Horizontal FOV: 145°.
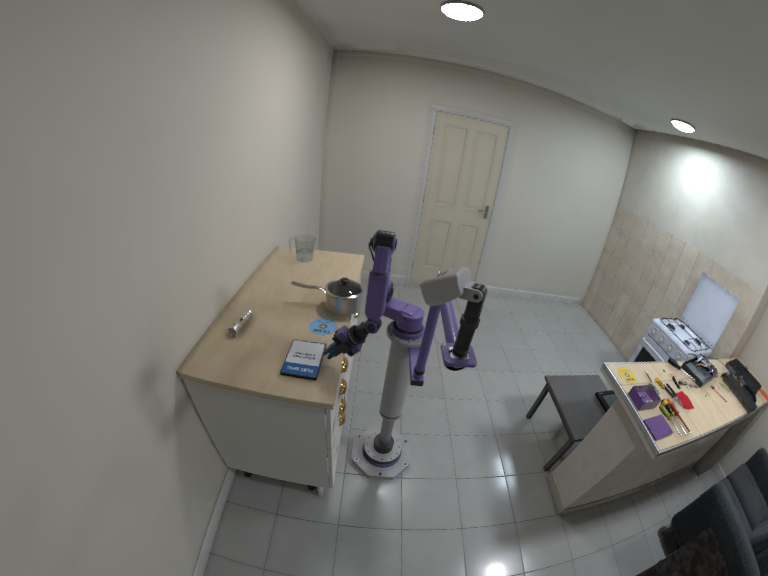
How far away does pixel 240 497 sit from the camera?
1256 millimetres

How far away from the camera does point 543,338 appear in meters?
2.914

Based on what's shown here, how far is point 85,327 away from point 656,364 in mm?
2447

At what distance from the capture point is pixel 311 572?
0.972 meters

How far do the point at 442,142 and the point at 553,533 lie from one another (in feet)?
11.109

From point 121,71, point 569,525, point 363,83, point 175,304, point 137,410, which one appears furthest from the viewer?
point 363,83

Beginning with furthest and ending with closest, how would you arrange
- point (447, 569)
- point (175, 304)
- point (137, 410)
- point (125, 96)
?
point (447, 569), point (175, 304), point (137, 410), point (125, 96)

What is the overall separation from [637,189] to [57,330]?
4.517 m

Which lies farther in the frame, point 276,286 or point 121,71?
point 276,286

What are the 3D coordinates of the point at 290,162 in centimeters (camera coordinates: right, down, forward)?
(-66.4, -89.2, 196.2)

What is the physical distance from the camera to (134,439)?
25.08 inches

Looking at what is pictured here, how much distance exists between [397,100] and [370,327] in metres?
2.606

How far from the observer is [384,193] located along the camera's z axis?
122.59 inches

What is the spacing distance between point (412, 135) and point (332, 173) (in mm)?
923

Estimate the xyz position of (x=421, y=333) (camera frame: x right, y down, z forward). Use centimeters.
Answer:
(14.3, 17.3, 114.2)

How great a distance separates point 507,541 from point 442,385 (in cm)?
127.7

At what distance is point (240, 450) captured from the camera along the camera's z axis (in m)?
1.159

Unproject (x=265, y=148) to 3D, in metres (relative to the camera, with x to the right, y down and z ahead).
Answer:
(-0.663, -0.780, 1.487)

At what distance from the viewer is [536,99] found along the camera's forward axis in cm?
250.1

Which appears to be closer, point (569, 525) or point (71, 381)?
point (71, 381)

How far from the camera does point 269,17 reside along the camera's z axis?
3.367 feet

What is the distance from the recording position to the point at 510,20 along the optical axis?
1158mm

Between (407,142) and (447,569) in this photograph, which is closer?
(447,569)
